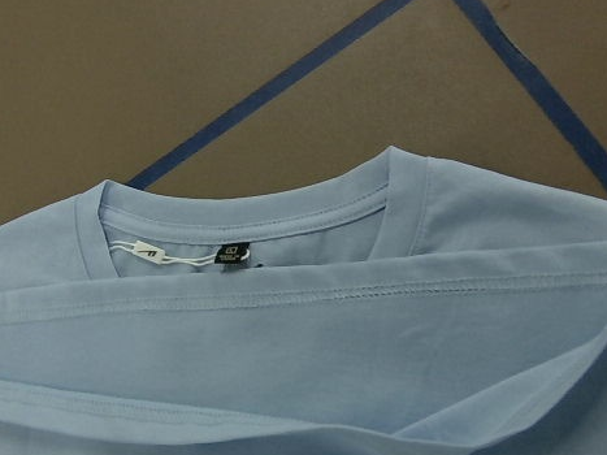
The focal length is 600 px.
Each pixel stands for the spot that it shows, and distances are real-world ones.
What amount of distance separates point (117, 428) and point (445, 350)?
16.9 cm

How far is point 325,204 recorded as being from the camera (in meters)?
0.30

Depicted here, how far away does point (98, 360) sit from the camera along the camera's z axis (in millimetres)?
315

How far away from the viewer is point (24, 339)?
1.082 feet

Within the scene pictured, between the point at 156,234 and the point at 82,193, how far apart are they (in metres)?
0.06

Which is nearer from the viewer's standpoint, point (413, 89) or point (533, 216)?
point (533, 216)

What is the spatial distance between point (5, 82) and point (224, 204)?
0.18 meters

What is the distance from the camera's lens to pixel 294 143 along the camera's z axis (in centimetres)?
31.2

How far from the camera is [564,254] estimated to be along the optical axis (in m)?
0.26

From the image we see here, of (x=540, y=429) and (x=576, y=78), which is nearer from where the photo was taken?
(x=540, y=429)

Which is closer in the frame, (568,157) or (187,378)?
(568,157)

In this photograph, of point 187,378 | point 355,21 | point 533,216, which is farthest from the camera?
point 355,21

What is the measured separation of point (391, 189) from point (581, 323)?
0.328ft

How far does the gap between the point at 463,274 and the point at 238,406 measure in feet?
0.40

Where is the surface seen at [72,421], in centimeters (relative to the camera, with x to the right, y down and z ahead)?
(-12.2, 10.2, 30.8)

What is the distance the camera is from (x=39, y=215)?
0.35m

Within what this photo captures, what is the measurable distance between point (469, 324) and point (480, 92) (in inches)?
4.30

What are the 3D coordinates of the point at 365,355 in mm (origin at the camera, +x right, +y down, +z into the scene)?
(29, 59, 275)

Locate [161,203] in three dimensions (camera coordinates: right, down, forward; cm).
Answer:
(-7.7, -1.3, 32.5)

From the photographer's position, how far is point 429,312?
0.27 m

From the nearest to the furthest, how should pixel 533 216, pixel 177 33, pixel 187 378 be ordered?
1. pixel 533 216
2. pixel 187 378
3. pixel 177 33

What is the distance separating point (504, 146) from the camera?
0.919 ft

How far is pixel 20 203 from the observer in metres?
0.35
